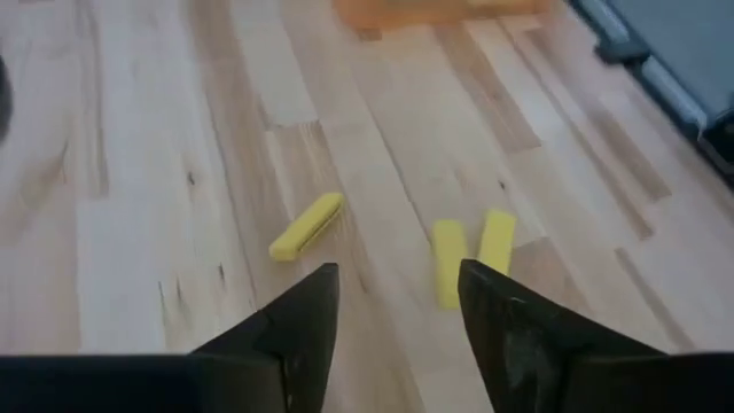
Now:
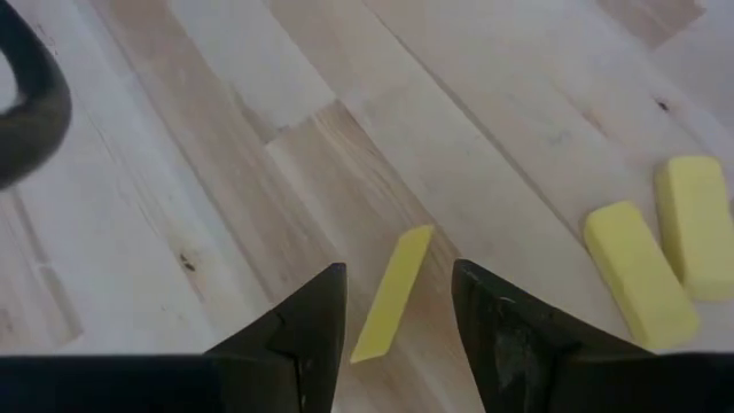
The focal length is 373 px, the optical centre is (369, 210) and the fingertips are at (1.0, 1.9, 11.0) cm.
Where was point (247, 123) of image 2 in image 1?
[259, 116]
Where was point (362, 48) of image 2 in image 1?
[343, 98]
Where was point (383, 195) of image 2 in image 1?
[323, 177]
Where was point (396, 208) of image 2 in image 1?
[327, 186]
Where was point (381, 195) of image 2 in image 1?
[321, 177]
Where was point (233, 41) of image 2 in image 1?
[268, 69]
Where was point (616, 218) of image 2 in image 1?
[448, 229]
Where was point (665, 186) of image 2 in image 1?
[483, 221]
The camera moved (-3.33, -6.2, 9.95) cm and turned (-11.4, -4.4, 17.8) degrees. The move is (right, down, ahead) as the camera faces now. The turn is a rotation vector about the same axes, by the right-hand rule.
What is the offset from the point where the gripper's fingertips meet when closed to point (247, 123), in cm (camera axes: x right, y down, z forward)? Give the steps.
In image 1: (259, 116)
Lens distortion: small
Without the rotation = (259, 116) rotated by (11.4, 4.4, -17.8) degrees = (247, 73)
Parallax in y = 73 - 123 = -50 px
Pixels from centre = 73 - 210 = -137 px
Depth = (focal length · move down - pixels from centre · move ahead) / parallax = (373 · (-6.2) - (-137) · 9.95) / (-50) = (-2312.6 - (-1363.15)) / (-50) = -949.45 / (-50) = 19.0 cm
Right of the camera = (x - centre x) · depth / focal length = (247 - 369) · 19.0 / 373 = -6.2 cm
Down from the camera = (y - centre y) · depth / focal length = (123 - 210) · 19.0 / 373 = -4.4 cm
Offset = (right, down, depth) - fingertips = (-6.2, -4.4, 19.0) - (1.0, 1.9, 11.0) = (-7.2, -6.3, 8.0) cm
Is that point where the fingertips would close? no
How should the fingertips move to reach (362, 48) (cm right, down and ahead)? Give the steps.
In image 1: (343, 98)
Lens distortion: small
Without the rotation = (343, 98) rotated by (11.4, 4.4, -17.8) degrees = (323, 23)
Parallax in x = 323 - 362 = -39 px
Pixels from centre = 323 - 369 = -46 px
Depth = (focal length · move right - pixels from centre · move ahead) / parallax = (373 · (-3.33) - (-46) · 9.95) / (-39) = (-1242.09 - (-457.7)) / (-39) = -784.39 / (-39) = 20.1 cm
Right of the camera = (x - centre x) · depth / focal length = (362 - 369) · 20.1 / 373 = -0.4 cm
Down from the camera = (y - centre y) · depth / focal length = (48 - 210) · 20.1 / 373 = -8.7 cm
Offset = (right, down, depth) - fingertips = (-0.4, -8.7, 20.1) - (1.0, 1.9, 11.0) = (-1.4, -10.6, 9.1) cm
Is that point where the fingertips would close? no
